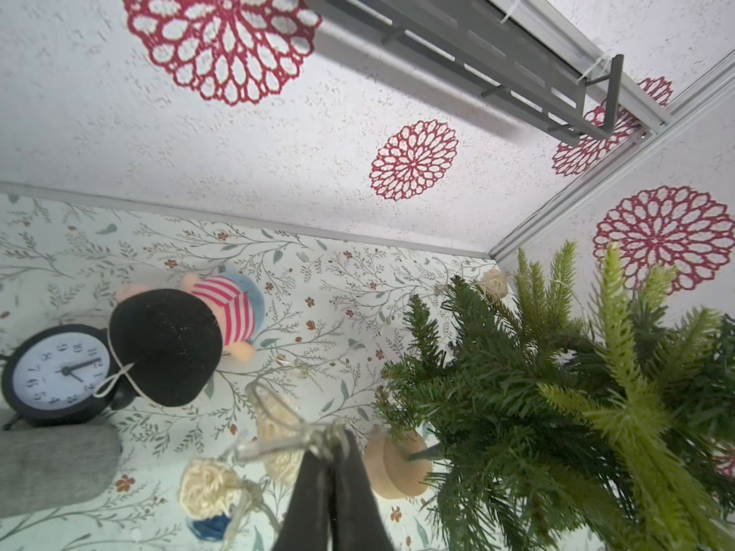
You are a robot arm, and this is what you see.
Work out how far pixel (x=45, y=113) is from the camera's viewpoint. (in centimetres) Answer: 35.5 cm
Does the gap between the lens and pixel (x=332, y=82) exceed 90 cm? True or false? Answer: false
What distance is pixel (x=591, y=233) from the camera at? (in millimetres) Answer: 799 mm
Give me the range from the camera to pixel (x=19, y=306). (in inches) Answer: 11.8 in
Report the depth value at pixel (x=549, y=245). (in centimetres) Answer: 87.0 cm
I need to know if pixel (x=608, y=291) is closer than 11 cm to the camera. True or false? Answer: false
